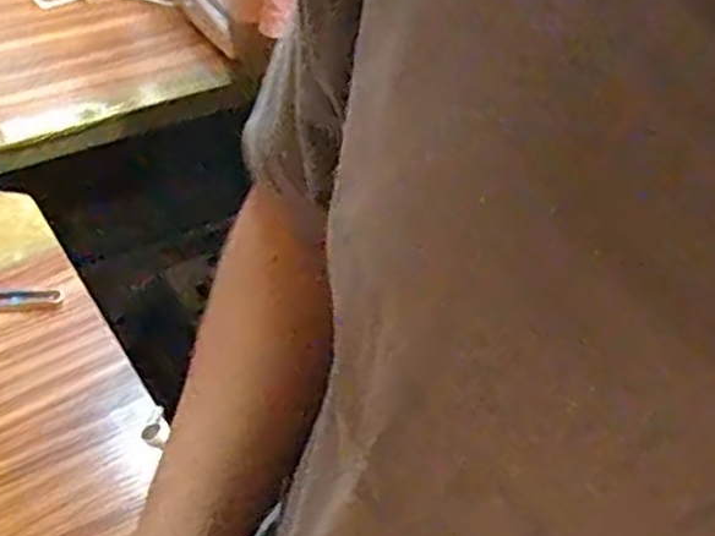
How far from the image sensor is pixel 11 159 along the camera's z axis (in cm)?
76.5

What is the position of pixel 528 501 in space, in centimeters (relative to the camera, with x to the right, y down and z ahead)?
(4.2, 6.0, 22.6)

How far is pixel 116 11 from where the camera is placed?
925 mm

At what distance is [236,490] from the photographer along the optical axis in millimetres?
402

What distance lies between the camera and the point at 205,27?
0.911m

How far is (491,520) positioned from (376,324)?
0.211 ft

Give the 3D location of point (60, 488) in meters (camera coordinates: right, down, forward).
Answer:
(-0.191, 0.142, 0.524)

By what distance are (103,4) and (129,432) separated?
57.4 centimetres

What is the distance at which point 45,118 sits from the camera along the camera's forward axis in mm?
788

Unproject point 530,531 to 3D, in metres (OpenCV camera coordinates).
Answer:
(0.043, 0.068, 0.227)

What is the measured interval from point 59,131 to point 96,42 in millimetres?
141

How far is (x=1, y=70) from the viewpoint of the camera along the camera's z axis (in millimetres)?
821

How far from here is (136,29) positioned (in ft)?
2.947

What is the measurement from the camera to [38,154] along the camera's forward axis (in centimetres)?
78.1

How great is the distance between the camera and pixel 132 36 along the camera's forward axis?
88.7cm

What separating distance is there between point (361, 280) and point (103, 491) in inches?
13.26
